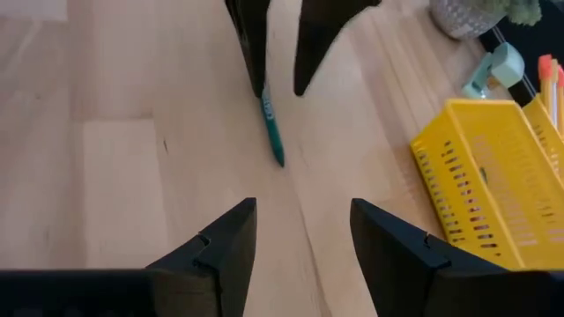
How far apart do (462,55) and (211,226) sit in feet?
1.482

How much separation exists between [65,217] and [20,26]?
12.9 centimetres

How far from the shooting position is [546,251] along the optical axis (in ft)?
0.840

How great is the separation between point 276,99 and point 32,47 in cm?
16.5

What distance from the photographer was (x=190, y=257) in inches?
2.46

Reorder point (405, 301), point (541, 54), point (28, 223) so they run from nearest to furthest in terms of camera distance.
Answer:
point (405, 301) → point (28, 223) → point (541, 54)

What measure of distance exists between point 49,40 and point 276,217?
0.617 feet

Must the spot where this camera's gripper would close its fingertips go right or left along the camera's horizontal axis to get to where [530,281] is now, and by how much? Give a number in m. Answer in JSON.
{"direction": "right", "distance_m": 0.024}

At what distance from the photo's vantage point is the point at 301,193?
0.703ft

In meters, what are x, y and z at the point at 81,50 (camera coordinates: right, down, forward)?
(-0.133, -0.074, 0.190)

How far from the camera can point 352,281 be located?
0.203m

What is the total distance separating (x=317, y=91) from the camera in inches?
10.30

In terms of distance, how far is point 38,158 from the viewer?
0.157 metres

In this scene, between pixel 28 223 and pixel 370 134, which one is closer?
pixel 28 223

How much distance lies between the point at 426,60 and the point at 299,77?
0.764 feet

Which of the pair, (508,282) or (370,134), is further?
(370,134)

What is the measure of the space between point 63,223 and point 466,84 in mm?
427

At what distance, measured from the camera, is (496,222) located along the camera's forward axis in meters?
0.207

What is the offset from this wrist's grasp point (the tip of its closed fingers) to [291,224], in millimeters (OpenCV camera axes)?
(-4, 26, 92)

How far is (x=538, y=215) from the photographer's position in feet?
0.876

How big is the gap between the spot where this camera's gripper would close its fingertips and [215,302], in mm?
58

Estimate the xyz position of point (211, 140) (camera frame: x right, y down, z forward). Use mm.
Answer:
(-49, -14, 202)

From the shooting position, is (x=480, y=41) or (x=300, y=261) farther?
(x=480, y=41)

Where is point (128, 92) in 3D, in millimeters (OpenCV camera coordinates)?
(-103, -46, 192)

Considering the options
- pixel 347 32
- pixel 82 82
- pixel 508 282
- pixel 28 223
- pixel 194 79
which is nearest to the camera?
pixel 508 282

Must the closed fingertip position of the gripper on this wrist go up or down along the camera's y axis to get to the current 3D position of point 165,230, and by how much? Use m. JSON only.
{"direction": "down", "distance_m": 0.022}

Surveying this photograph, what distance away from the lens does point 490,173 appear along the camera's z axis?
0.984 feet
